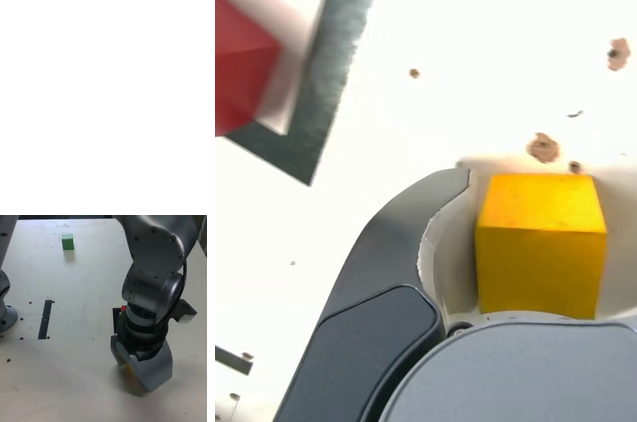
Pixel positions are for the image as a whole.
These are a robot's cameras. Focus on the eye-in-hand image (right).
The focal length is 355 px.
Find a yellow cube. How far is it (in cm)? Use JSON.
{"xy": [540, 242], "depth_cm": 10.8}
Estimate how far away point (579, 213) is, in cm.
11.3
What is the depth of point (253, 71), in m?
0.128
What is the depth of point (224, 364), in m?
0.258
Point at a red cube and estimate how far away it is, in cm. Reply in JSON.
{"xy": [221, 73], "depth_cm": 11.4}
